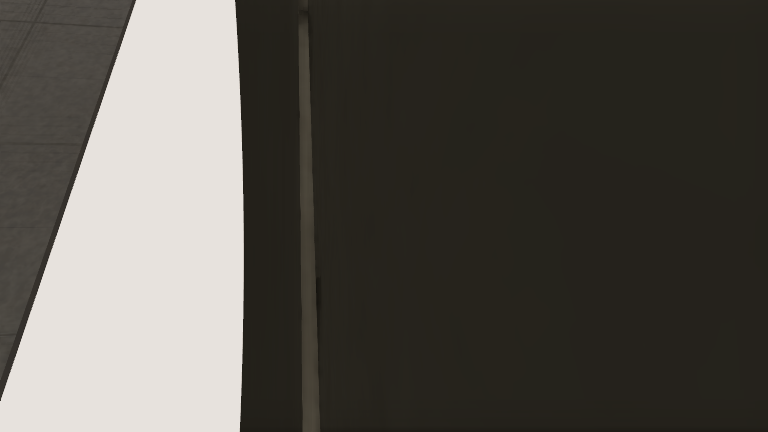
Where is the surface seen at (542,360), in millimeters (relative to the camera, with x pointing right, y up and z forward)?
(52, -47, 146)

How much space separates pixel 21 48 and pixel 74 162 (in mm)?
1189

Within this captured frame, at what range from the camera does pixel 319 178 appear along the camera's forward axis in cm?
184.5

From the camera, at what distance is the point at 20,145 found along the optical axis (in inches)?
105.34

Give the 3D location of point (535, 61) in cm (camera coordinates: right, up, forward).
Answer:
(5.1, 5.2, 14.9)

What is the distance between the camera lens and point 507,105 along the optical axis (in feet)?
0.554

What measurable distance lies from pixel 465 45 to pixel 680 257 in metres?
0.150

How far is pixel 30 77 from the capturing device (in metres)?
2.985

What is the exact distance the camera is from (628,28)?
0.349 feet

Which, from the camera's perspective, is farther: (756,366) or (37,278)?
(37,278)

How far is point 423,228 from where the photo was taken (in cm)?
28.6

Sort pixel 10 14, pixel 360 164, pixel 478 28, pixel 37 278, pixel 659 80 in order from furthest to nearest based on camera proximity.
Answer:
pixel 10 14 > pixel 37 278 > pixel 360 164 > pixel 478 28 > pixel 659 80

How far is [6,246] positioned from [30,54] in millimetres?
1584

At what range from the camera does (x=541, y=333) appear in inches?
5.77

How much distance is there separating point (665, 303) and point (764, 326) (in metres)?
0.021

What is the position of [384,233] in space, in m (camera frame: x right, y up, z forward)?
(0.000, -0.017, 0.421)

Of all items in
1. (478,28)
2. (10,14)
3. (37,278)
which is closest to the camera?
(478,28)

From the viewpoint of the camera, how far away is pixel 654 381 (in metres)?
0.100

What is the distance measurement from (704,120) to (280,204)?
84mm

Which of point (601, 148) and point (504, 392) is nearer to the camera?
point (601, 148)

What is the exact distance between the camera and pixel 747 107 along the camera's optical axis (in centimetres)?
7.8

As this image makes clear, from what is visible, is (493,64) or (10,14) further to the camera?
(10,14)

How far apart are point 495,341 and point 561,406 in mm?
47
